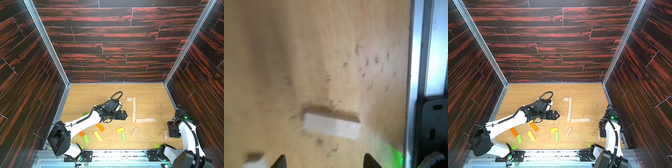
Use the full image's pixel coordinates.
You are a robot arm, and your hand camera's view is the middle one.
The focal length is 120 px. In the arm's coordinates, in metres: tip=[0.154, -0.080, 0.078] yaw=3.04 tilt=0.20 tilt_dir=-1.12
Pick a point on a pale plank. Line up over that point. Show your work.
Pale plank: pixel (331, 125)
Spot straight below the gripper: (327, 122)
Error right in the image ≈ 0.004 m
Error up in the image ≈ -0.004 m
Image right, in the arm's axes = (cos(yaw), sin(yaw)) = (cos(3.04), sin(3.04)) = (-0.995, 0.101)
Image up, in the arm's axes = (-sin(yaw), cos(yaw)) = (-0.101, -0.995)
Move = error right × image right + error up × image up = 0.004 × (-0.995, 0.101) + (-0.004) × (-0.101, -0.995) = (-0.004, 0.004) m
New position = tip + move = (0.154, -0.080) + (-0.004, 0.004) = (0.150, -0.076) m
Distance to move = √((-0.004)² + 0.004²) = 0.006 m
Lined up to begin with (within 0.02 m)? 0.006 < 0.02, so yes
